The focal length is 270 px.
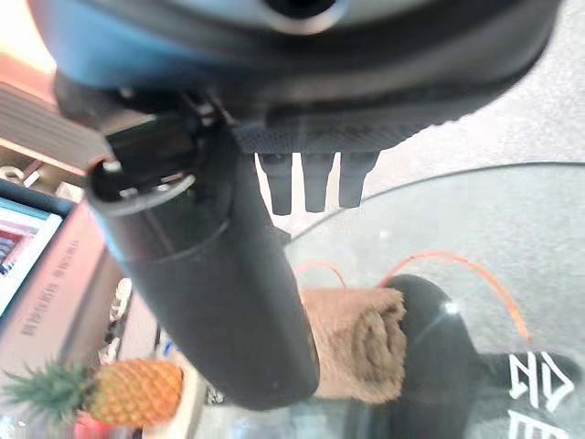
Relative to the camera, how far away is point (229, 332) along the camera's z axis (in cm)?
8.3

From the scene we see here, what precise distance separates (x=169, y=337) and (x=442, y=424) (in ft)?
0.62

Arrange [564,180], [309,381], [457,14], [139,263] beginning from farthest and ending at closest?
[564,180], [309,381], [139,263], [457,14]

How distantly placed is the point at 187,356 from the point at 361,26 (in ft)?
0.31

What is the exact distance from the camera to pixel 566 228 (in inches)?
6.90

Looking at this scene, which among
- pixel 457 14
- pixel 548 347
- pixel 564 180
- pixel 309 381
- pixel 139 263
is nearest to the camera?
pixel 457 14

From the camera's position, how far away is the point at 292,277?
0.10 metres

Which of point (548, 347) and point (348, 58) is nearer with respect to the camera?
point (348, 58)

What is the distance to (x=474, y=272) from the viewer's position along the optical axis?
0.19 meters

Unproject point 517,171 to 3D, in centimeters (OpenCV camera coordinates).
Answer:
(17.2, -4.5, 21.2)

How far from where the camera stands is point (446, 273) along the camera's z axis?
7.93 inches

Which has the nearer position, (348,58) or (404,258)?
(348,58)

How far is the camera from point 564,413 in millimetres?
138

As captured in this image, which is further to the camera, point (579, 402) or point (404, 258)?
point (404, 258)

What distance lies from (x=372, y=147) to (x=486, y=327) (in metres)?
0.15

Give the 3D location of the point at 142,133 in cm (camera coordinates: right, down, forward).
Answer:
(-3.0, -1.9, 5.6)

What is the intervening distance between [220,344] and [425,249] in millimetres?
196

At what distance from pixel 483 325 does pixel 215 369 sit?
0.515ft

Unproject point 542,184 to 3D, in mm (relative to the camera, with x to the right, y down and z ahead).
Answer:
(177, -32, 195)

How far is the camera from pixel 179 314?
0.07m

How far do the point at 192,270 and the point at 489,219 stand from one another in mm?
228

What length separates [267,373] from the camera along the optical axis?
9.8cm

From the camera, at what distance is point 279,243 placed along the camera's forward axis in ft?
0.28
